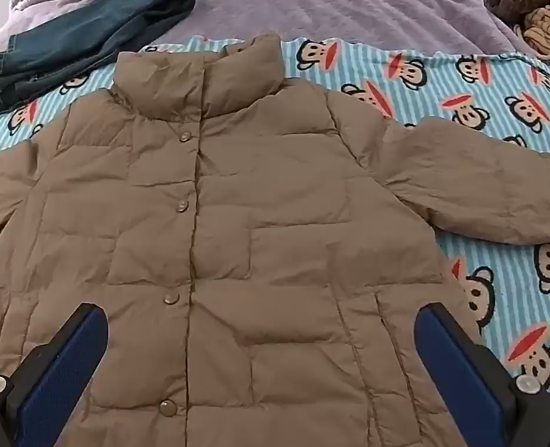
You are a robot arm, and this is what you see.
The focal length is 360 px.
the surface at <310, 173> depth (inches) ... 13
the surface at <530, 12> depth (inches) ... 22
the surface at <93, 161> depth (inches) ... 14
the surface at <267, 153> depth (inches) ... 14
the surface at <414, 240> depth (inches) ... 12
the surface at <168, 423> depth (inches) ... 9
